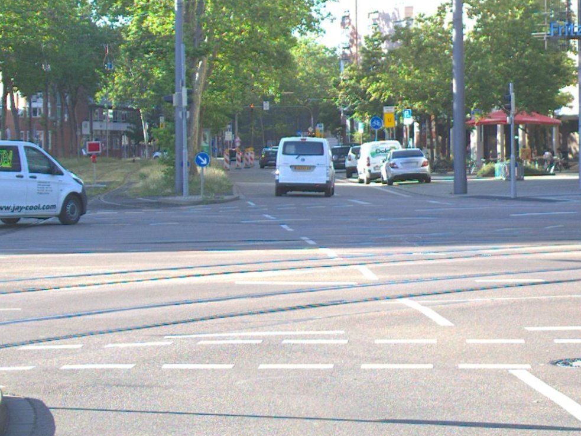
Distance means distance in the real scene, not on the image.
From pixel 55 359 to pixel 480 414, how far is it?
4559 mm

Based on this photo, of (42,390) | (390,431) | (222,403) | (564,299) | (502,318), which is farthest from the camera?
(564,299)

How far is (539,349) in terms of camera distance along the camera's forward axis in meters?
15.5

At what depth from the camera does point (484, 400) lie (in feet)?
40.7

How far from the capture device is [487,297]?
20.8 m

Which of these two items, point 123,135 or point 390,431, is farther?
point 123,135

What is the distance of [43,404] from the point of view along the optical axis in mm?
12370

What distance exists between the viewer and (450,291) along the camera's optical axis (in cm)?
2181

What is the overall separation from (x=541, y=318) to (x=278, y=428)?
7.27 meters

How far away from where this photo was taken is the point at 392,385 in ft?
43.4

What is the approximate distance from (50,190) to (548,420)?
3241 cm

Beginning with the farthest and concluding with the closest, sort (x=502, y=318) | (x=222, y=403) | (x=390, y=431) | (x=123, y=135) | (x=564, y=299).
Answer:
(x=123, y=135)
(x=564, y=299)
(x=502, y=318)
(x=222, y=403)
(x=390, y=431)

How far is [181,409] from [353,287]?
10.7 meters

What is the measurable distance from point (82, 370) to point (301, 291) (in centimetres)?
783

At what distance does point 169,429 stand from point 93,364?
3536 millimetres

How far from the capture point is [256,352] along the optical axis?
15553mm

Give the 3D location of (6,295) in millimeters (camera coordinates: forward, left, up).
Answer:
(22377, 3113, -840)

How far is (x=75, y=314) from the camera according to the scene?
64.5 ft

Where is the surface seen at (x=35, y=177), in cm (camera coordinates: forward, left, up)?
(4279, 535, 86)

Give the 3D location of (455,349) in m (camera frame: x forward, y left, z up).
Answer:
(15.55, -1.27, -1.00)

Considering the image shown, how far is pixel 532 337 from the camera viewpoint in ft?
54.1

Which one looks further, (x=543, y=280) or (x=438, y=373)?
(x=543, y=280)

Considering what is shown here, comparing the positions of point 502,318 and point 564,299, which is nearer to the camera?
point 502,318
